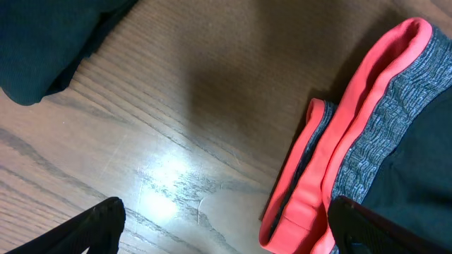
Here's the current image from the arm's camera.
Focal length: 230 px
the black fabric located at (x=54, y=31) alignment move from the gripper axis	109 millimeters to the left, 64 millimeters up
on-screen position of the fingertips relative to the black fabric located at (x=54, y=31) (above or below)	below
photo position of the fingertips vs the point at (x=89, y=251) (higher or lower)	higher
